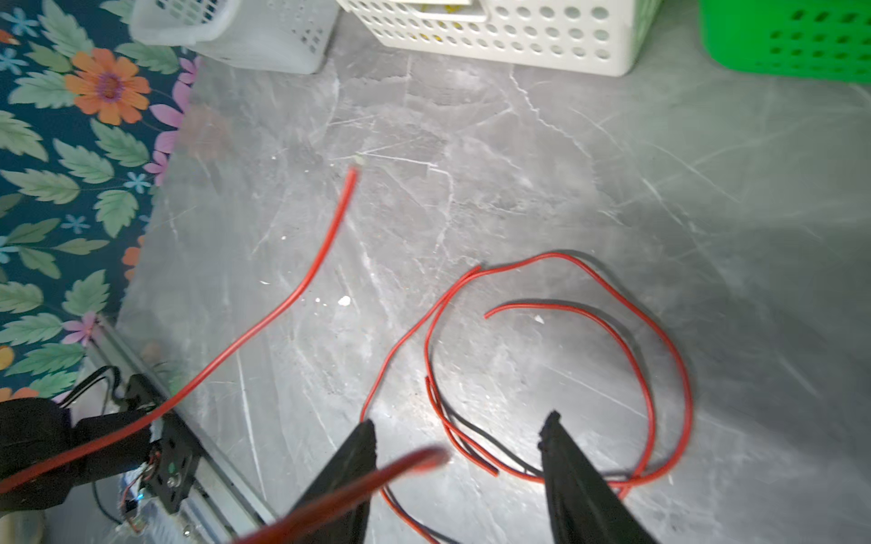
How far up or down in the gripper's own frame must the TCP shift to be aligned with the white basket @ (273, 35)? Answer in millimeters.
It's 141 mm up in the gripper's frame.
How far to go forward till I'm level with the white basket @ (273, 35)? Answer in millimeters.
283 mm ahead.
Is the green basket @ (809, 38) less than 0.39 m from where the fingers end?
yes
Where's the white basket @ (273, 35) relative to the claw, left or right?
Going by the photo, left.
